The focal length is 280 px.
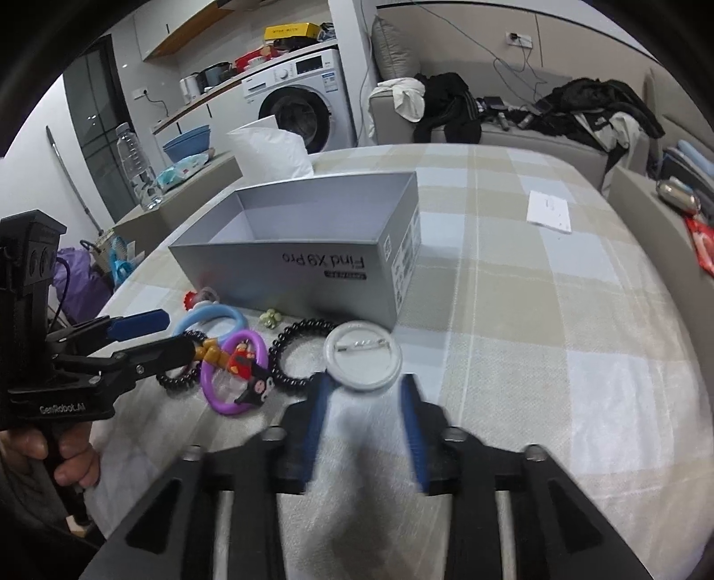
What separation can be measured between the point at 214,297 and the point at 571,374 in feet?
0.850

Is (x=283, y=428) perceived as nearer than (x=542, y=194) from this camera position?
Yes

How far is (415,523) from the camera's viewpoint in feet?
0.296

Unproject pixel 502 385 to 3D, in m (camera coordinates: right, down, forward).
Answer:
(0.072, 0.040, 0.128)

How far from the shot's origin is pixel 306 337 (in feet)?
0.569

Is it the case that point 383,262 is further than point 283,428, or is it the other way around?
point 383,262

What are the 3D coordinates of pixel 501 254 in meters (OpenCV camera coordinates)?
(0.109, -0.045, 0.198)

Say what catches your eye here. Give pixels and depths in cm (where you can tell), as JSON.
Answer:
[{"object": "white pin badge", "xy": [363, 357], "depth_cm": 14.9}, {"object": "purple ring", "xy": [236, 370]}, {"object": "paper slip", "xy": [549, 212], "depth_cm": 23.2}]

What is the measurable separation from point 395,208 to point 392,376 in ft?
0.295

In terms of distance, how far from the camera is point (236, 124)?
4.323 ft

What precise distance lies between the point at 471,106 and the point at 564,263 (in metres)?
1.249

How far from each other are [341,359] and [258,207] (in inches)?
7.59

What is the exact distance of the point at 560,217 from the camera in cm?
22.2

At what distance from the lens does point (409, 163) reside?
376 mm

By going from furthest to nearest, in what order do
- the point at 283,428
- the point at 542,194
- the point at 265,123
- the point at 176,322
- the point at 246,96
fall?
the point at 246,96 → the point at 265,123 → the point at 542,194 → the point at 176,322 → the point at 283,428

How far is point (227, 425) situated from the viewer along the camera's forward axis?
0.445 ft

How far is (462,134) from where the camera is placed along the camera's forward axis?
35.82 inches

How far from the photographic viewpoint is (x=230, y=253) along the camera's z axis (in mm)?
159
